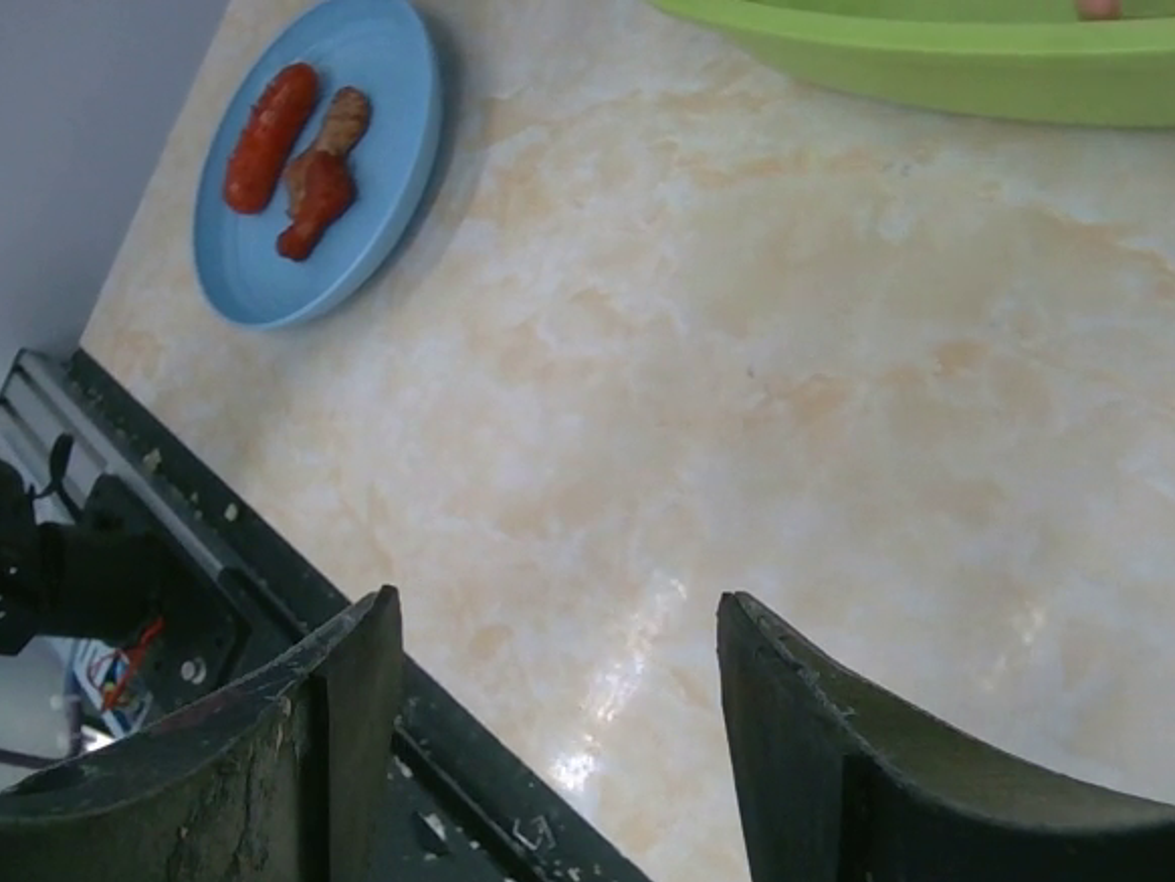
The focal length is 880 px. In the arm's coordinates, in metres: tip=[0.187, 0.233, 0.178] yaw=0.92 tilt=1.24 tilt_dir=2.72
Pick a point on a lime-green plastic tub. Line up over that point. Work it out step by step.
Lime-green plastic tub: pixel (1000, 59)
Going straight down, the gripper lands at: (857, 681)
Error right in the picture ≈ 0.075 m
Error up in the picture ≈ 0.145 m
Picture right, in the arm's axes = (cos(yaw), sin(yaw)) = (cos(0.92), sin(0.92)) = (0.606, 0.796)
Picture up, in the arm's axes = (-sin(yaw), cos(yaw)) = (-0.796, 0.606)
Move = error right * picture right + error up * picture up = 0.075 * (0.606, 0.796) + 0.145 * (-0.796, 0.606) = (-0.070, 0.148) m
Target = tip + move = (0.187, 0.233) + (-0.070, 0.148) = (0.117, 0.381) m
Distance to move = sqrt((-0.070)^2 + 0.148^2) = 0.164 m
Already lined up (within 0.02 m)? 0.164 >= 0.02, so no
